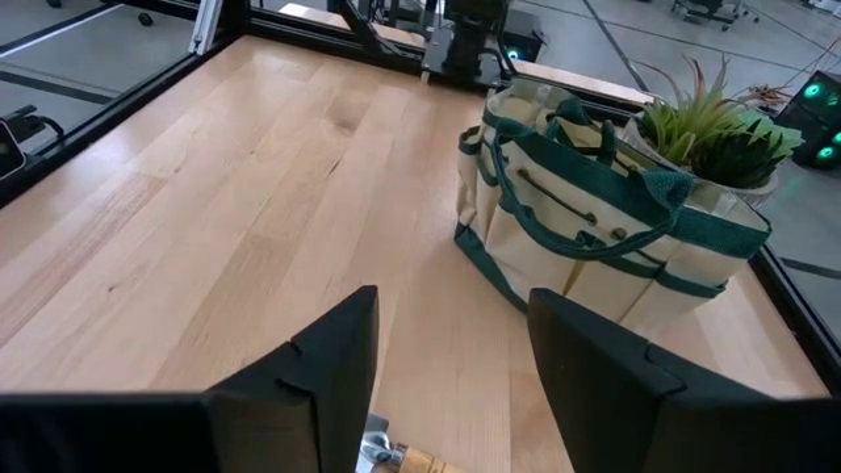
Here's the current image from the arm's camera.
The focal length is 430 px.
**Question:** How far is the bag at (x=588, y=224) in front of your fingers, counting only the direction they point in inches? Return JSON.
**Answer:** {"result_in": 6.6}

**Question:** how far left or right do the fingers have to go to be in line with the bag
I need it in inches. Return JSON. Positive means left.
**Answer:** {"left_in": -3.9}

